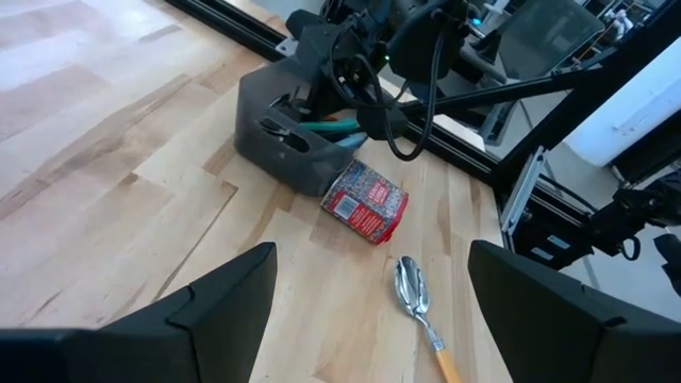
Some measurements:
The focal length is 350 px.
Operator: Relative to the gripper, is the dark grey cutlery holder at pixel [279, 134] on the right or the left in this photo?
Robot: left
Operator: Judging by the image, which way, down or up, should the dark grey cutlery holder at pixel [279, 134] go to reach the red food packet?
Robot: down
